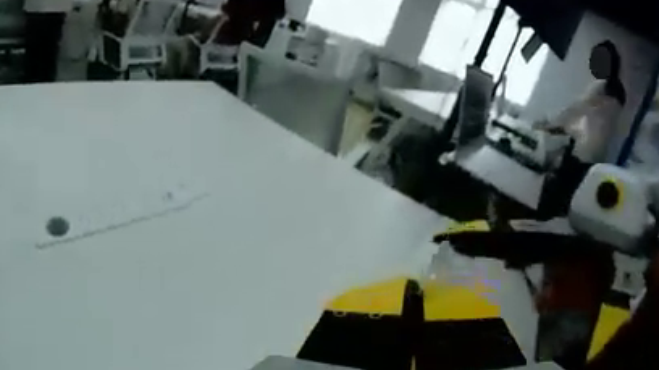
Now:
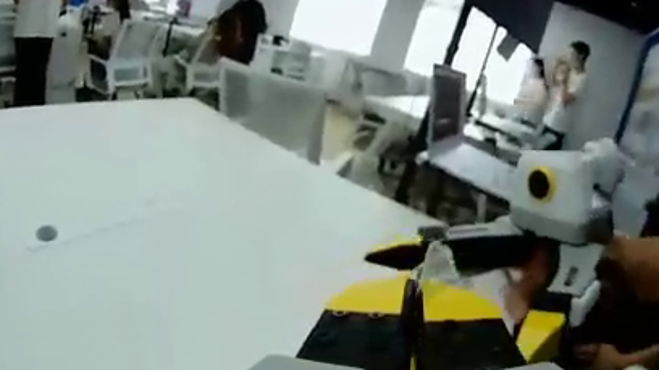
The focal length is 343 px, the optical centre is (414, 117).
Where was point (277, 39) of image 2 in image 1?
[293, 24]
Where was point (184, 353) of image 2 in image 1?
[211, 362]
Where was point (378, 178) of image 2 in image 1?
[389, 171]
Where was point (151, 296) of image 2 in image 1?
[172, 299]
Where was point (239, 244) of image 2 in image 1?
[264, 243]
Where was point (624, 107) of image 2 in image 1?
[635, 116]
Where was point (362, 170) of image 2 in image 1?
[374, 162]
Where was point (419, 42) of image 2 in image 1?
[436, 37]
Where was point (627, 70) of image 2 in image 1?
[641, 79]
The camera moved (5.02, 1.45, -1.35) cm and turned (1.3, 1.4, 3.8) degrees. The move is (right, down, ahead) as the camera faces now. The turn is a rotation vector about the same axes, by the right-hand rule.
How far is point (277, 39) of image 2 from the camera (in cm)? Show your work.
Match in image 1: (293, 24)
Lens distortion: too large to triangulate
Depth by eye ≈ 399.2 cm
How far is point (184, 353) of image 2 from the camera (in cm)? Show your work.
Match in image 1: (211, 362)
Lens distortion: too large to triangulate
Depth by eye ≈ 23.0 cm
